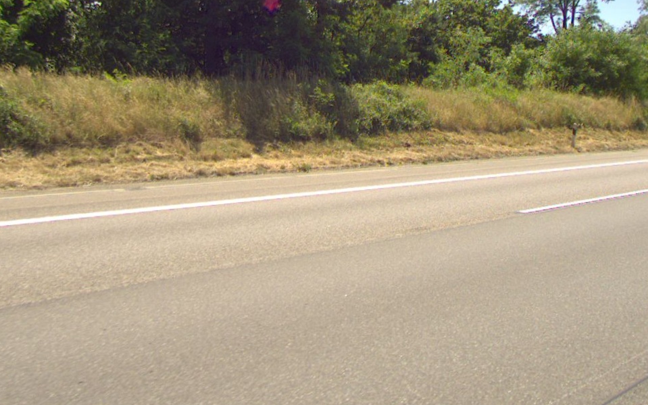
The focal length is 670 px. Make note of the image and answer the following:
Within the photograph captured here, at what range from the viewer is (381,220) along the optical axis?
30.8 feet

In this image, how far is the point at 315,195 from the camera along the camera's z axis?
11902mm

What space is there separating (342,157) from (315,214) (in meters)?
9.39

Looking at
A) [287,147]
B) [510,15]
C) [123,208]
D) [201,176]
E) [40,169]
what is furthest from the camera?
[510,15]

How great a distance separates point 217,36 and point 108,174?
509 inches

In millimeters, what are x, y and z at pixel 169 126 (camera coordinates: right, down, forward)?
(-4099, -1911, 17408)

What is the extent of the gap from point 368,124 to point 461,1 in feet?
121

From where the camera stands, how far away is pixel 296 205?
10.7 m

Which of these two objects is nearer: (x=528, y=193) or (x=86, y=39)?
(x=528, y=193)

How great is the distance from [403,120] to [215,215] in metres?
14.9

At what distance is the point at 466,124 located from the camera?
26451 millimetres

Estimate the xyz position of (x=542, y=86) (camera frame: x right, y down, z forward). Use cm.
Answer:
(1078, -554, 3385)

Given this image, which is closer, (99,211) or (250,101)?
(99,211)

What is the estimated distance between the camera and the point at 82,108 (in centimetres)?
1609

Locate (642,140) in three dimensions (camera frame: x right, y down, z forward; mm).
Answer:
(15097, -2913, 33285)

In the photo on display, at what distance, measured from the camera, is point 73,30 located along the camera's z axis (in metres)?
27.7

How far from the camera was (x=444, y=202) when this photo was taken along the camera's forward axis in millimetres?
11303

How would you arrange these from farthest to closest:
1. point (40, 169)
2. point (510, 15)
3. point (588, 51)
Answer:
point (510, 15)
point (588, 51)
point (40, 169)

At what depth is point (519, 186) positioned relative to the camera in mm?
13866

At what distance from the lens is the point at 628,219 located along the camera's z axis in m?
9.83

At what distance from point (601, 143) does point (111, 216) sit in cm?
2568

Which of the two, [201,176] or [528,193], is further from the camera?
[201,176]

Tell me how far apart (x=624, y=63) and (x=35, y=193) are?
41619mm
